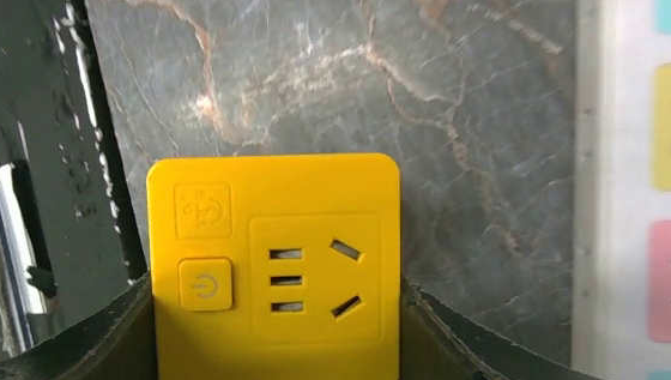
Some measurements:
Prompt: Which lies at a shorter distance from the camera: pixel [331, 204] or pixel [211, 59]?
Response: Pixel [331, 204].

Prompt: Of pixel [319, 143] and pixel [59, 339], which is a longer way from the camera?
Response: Pixel [319, 143].

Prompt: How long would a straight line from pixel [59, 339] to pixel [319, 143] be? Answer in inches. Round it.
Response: 5 inches.

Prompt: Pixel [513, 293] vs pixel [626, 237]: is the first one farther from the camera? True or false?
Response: True.

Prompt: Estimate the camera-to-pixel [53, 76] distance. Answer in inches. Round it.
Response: 9 inches.

